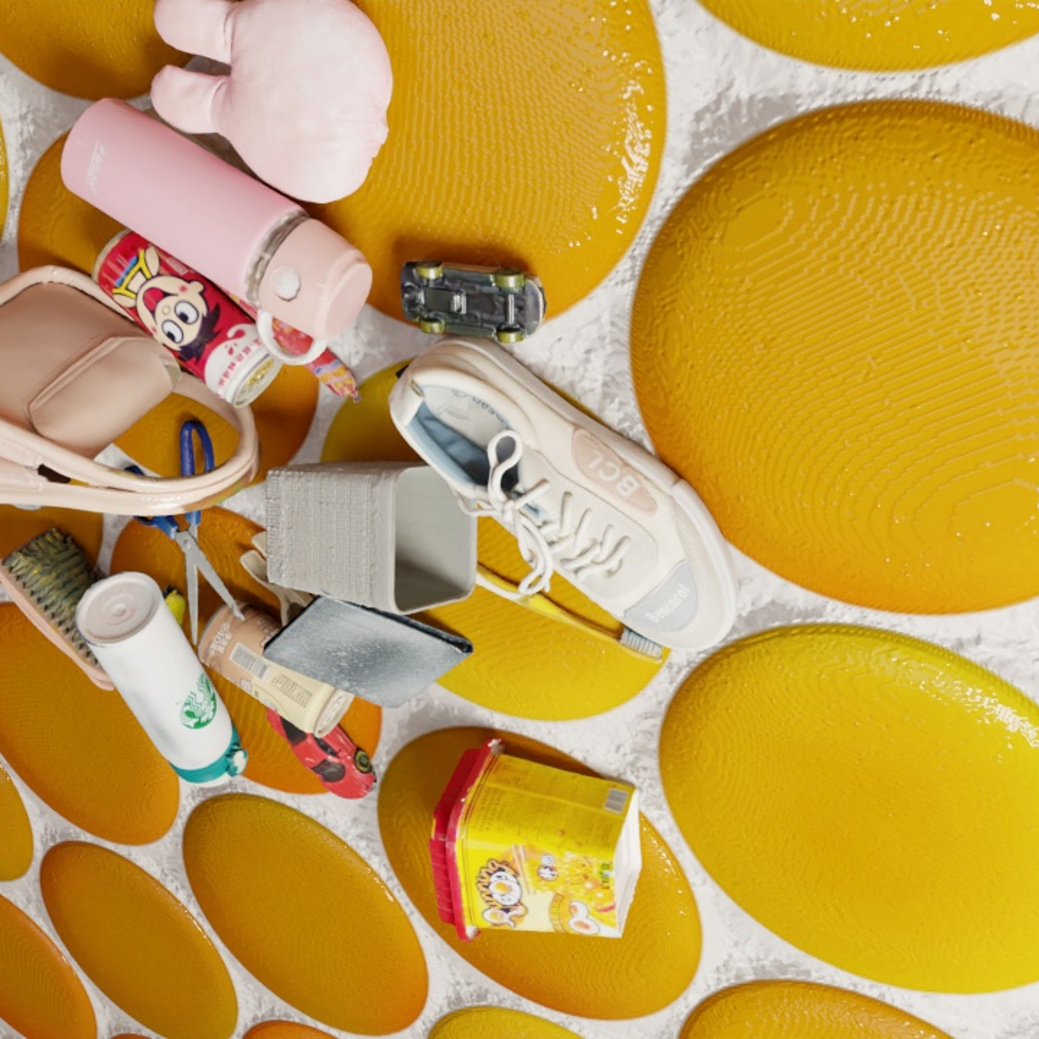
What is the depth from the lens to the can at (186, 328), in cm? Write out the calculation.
Edge pixels: (111, 239), (267, 388)
Actual size across the view ≈ 14.5 cm
Size in pixels = √((267 - 111)² + (388 - 239)²) = 216 px
Focal length ≈ 1320 px
Distance from the camera = focal length × actual size / size in pixels = 1320 × 14.5 / 216 = 88.6 cm
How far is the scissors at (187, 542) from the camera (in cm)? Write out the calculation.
Edge pixels: (198, 419), (233, 615)
Actual size across the view ≈ 14.9 cm
Size in pixels = √((233 - 198)² + (615 - 419)²) = 199 px
Distance from the camera = focal length × actual size / size in pixels = 1320 × 14.9 / 199 = 98.8 cm
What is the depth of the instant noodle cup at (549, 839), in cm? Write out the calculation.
Edge pixels: (430, 839), (640, 839)
Actual size across the view ≈ 14.4 cm
Size in pixels = 640 - 430 = 210 px
Distance from the camera = focal length × actual size / size in pixels = 1320 × 14.4 / 210 = 90.5 cm
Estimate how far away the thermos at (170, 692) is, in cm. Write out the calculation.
Edge pixels: (101, 579), (218, 783)
Actual size across the view ≈ 18.5 cm
Size in pixels = √((218 - 101)² + (783 - 579)²) = 235 px
Distance from the camera = focal length × actual size / size in pixels = 1320 × 18.5 / 235 = 103.9 cm
